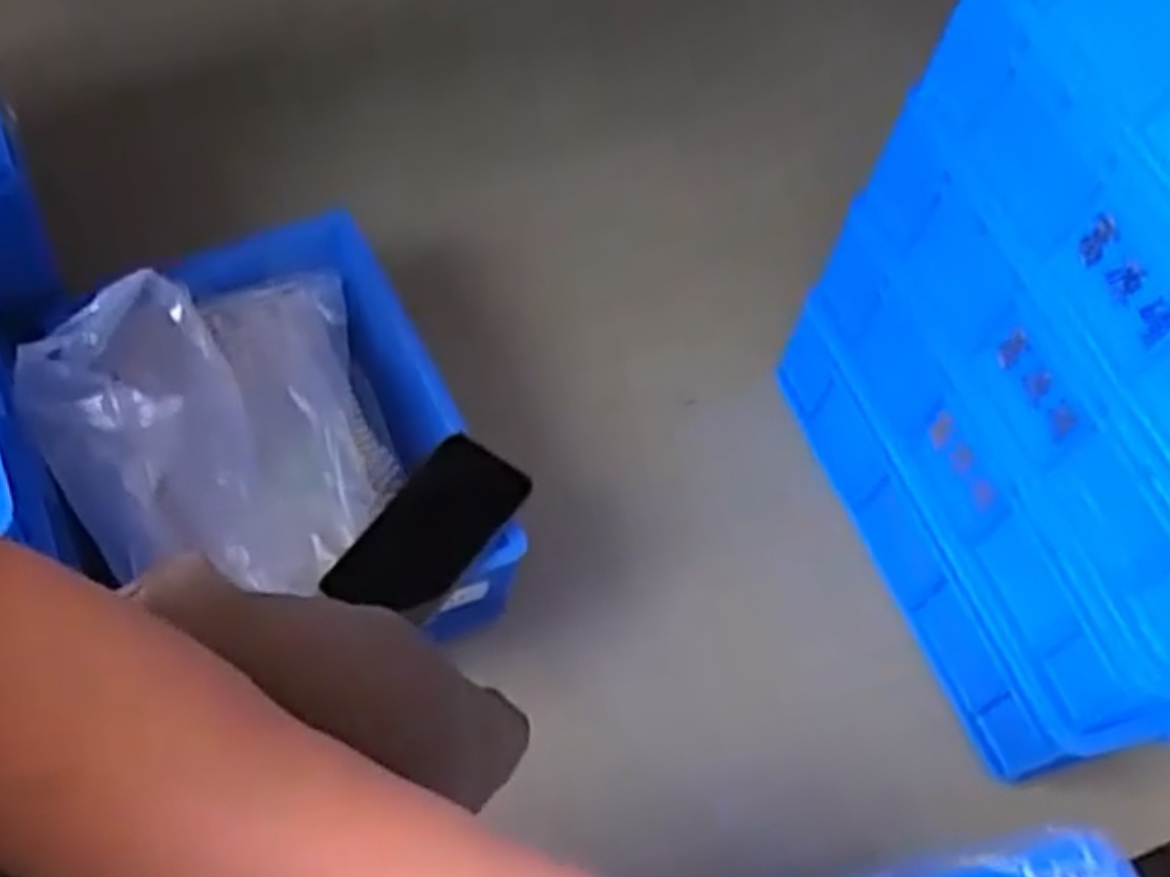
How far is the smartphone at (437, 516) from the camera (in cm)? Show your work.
Opposite edges: (493, 453), (362, 608)
Actual size parallel to the image plane ≈ 14.2 cm
Size in pixels = √((493 - 362)² + (608 - 453)²) = 203 px
Focal length ≈ 1170 px
Distance from the camera = focal length · actual size / size in pixels = 1170 · 14.2 / 203 = 81.8 cm
